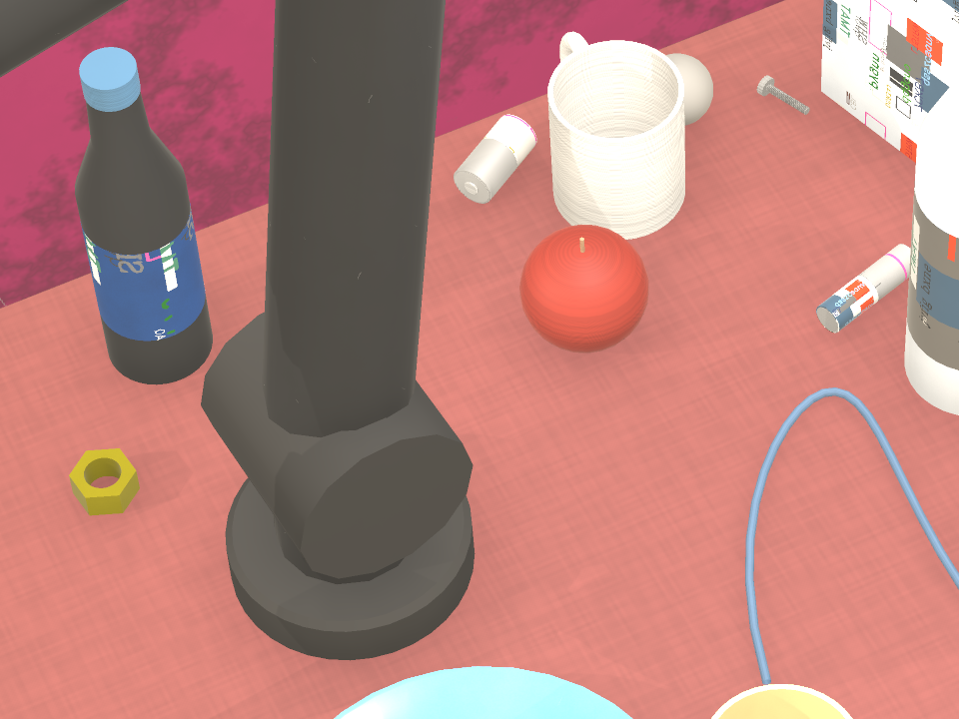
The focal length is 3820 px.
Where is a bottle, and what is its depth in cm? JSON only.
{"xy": [139, 232], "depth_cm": 204.1}
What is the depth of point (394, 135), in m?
1.764
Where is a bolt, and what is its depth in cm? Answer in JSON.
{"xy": [769, 88], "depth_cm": 224.8}
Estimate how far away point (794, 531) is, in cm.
206.1
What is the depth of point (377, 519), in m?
1.946
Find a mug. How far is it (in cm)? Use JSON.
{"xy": [616, 107], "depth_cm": 221.3}
